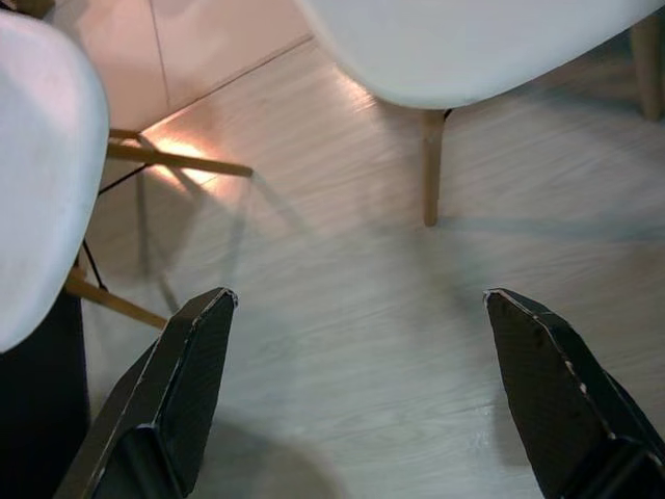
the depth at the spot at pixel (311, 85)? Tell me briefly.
Roughly 0.844 m from the viewpoint.
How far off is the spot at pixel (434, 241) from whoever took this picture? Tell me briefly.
0.687 m, roughly.
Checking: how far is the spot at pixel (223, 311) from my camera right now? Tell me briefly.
About 0.095 m from the camera.
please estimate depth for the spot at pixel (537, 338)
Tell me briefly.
About 0.085 m from the camera.
